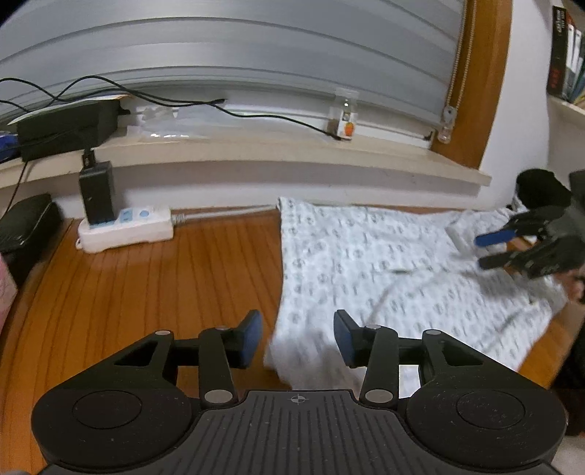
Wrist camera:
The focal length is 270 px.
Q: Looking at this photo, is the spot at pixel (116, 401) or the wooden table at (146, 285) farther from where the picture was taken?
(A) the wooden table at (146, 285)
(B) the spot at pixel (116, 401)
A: (A)
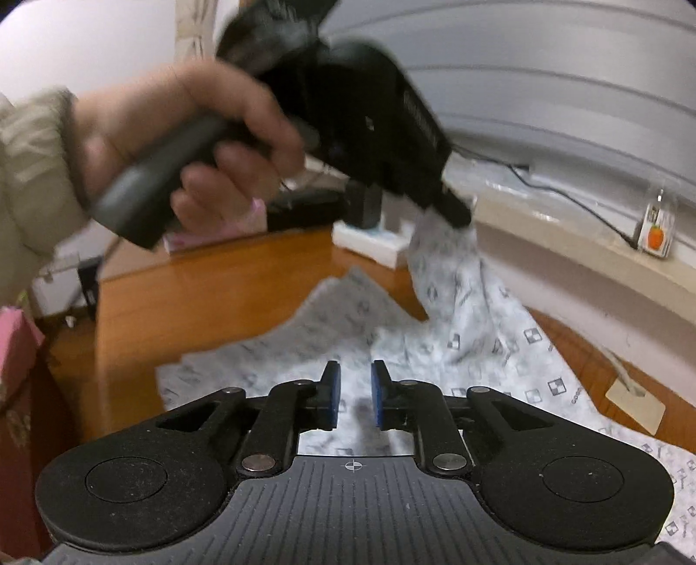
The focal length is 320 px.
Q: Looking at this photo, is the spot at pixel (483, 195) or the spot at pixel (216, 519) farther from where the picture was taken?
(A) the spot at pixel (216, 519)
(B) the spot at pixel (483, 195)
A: (B)
